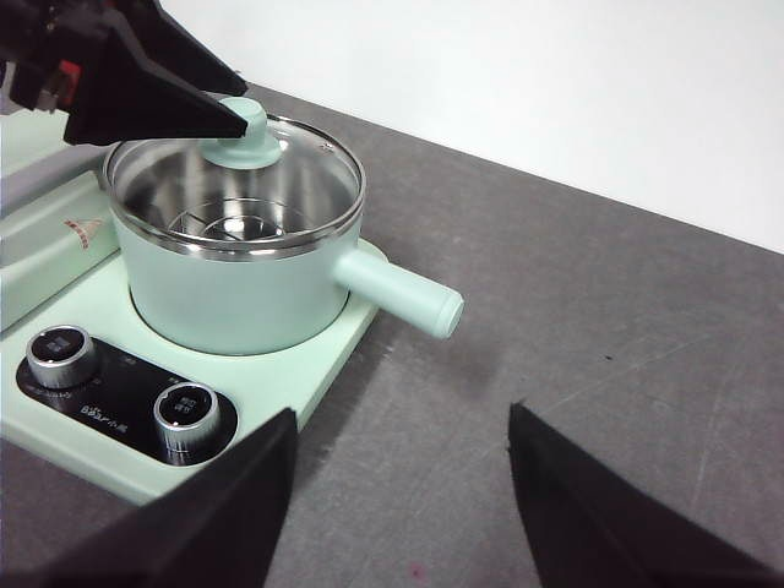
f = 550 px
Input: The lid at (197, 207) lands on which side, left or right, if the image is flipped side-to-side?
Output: right
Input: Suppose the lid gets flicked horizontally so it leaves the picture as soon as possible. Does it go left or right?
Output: left
